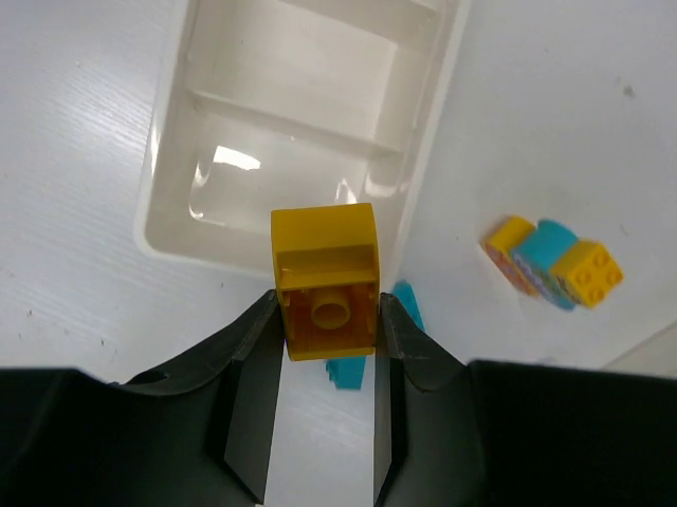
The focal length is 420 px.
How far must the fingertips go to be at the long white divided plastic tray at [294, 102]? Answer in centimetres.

I'd put it at 19.9 cm.

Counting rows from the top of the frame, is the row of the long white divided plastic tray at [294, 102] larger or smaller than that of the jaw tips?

The row number is smaller for the long white divided plastic tray at [294, 102].

